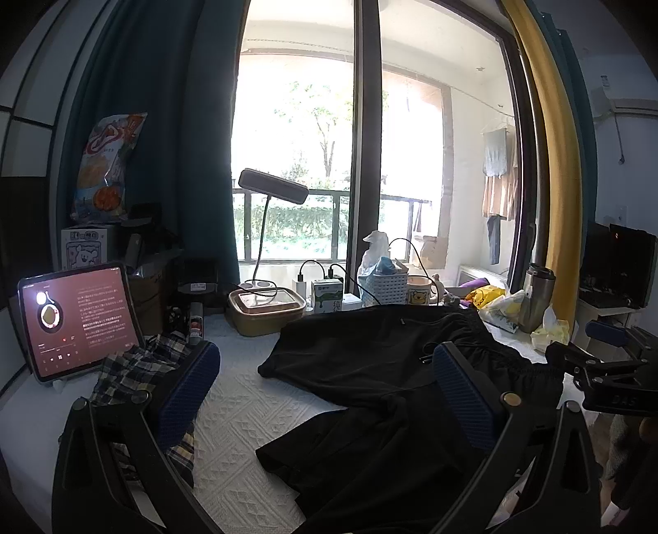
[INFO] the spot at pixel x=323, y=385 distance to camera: 34.8 cm
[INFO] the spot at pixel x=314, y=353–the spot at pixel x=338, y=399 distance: 12.7 cm
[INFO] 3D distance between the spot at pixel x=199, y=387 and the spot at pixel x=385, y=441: 25.7 cm
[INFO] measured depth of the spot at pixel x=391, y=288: 59.7 cm
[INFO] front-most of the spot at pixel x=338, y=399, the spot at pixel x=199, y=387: The spot at pixel x=199, y=387
